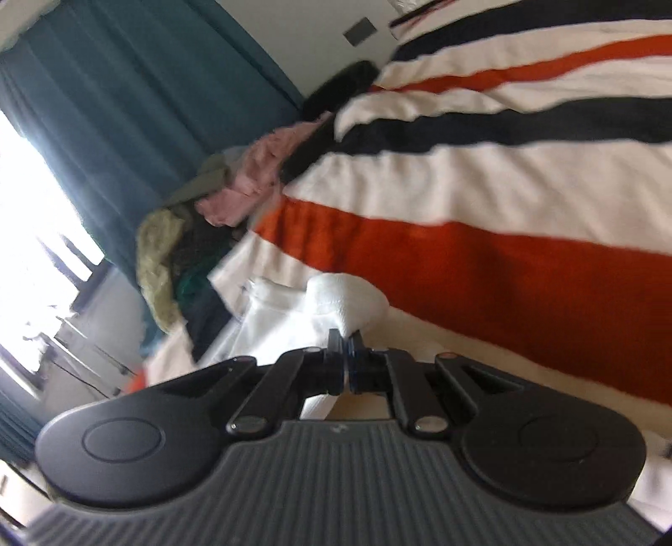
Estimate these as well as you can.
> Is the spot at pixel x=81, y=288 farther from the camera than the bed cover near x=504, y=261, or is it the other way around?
That would be the spot at pixel x=81, y=288.
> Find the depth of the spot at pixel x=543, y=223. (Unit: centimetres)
Estimated at 18.6 centimetres.
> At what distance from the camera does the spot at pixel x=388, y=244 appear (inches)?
That's 11.6 inches.
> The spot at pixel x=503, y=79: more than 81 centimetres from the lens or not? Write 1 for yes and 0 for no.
0
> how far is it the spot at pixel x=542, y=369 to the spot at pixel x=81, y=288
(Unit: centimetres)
Around 191.4 centimetres, point to point.
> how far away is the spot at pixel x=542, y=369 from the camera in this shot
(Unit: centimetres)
I'd estimate 13.0 centimetres.
